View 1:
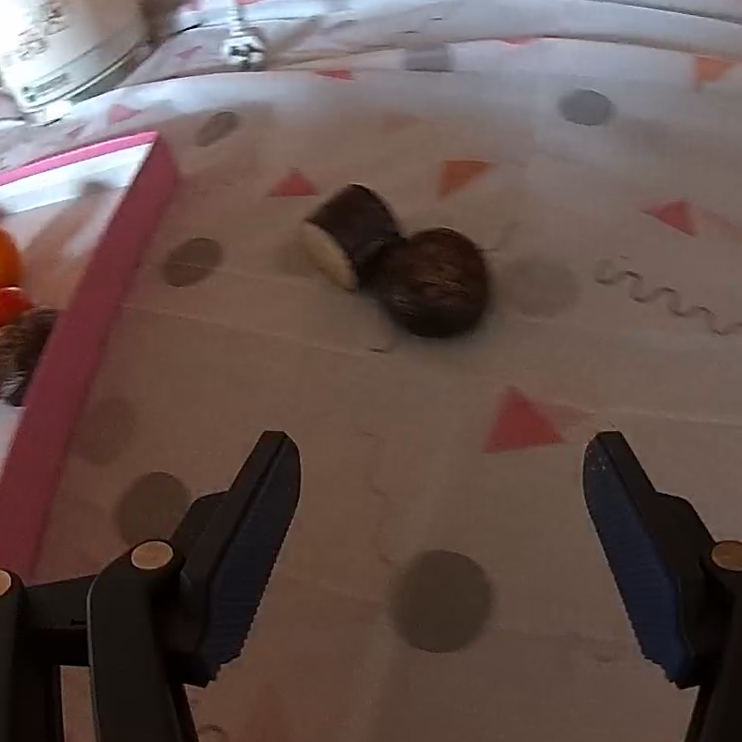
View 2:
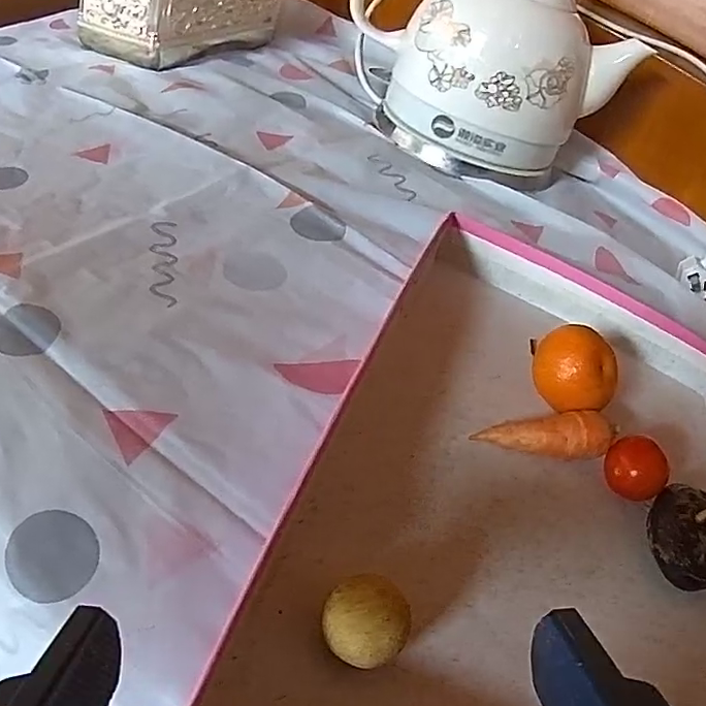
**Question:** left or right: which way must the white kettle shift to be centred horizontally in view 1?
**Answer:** right

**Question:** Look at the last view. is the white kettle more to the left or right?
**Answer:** right

